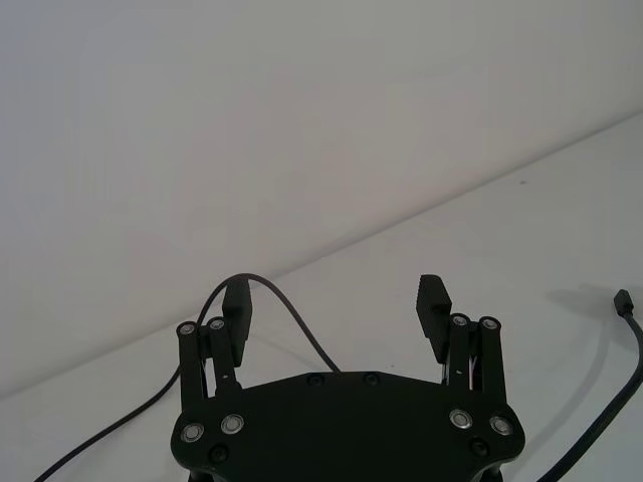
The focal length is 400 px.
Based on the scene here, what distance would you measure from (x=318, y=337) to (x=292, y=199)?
6.10 inches

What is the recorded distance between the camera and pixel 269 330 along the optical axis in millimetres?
370

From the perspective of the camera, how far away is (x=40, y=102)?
0.972 ft

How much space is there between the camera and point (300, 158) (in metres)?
0.416

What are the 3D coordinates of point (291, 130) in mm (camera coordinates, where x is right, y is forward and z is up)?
(-29, 399, 114)

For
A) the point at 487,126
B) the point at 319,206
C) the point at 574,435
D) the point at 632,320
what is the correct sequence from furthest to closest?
the point at 487,126 → the point at 319,206 → the point at 632,320 → the point at 574,435

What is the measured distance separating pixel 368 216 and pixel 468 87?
20.8 cm

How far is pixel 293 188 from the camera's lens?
42.4 centimetres

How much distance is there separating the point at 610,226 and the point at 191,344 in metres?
0.460

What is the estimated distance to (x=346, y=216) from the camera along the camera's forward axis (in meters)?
0.473

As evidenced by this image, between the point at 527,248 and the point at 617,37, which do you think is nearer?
the point at 527,248

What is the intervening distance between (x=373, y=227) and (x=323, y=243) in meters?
0.076

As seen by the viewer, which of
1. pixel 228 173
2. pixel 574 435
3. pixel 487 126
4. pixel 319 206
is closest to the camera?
pixel 574 435

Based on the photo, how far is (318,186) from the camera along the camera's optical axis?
0.438 meters

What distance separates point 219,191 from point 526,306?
0.984 ft

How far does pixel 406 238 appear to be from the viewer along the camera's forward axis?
0.481 metres

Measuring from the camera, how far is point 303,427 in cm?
10.4

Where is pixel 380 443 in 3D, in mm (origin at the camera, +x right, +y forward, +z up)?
(15, 100, -51)

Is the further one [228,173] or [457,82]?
[457,82]

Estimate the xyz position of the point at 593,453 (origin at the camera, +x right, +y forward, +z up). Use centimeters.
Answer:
(15.9, 22.8, -12.3)

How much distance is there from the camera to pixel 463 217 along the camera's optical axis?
1.641 ft

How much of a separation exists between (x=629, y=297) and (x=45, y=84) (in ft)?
1.611

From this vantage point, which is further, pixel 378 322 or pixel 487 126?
pixel 487 126
